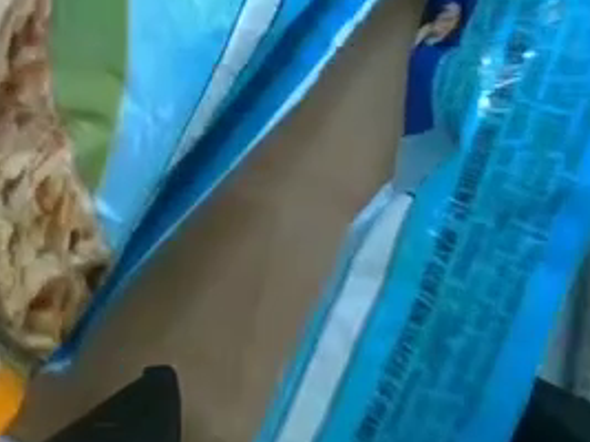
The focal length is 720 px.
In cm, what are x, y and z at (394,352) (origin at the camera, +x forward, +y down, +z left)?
(8.4, 1.6, -1.2)

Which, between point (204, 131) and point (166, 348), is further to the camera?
point (166, 348)

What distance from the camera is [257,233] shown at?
11.3cm

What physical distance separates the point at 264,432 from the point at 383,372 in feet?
0.064

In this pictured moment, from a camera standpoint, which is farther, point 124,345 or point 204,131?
point 124,345

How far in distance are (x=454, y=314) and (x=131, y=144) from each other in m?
0.044

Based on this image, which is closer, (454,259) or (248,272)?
(454,259)

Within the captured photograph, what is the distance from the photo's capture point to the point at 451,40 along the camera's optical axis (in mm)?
92

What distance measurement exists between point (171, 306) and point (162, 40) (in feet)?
0.143

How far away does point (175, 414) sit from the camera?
9.6 cm

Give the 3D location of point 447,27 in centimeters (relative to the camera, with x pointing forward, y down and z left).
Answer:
(9.4, -2.4, -1.9)

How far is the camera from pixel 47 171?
89mm

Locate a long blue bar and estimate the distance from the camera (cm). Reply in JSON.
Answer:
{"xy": [460, 264], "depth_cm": 8.2}

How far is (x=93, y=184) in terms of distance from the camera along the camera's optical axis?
3.51 inches

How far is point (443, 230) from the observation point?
0.083 metres

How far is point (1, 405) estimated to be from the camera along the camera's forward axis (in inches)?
3.60

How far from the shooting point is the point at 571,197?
3.19 inches
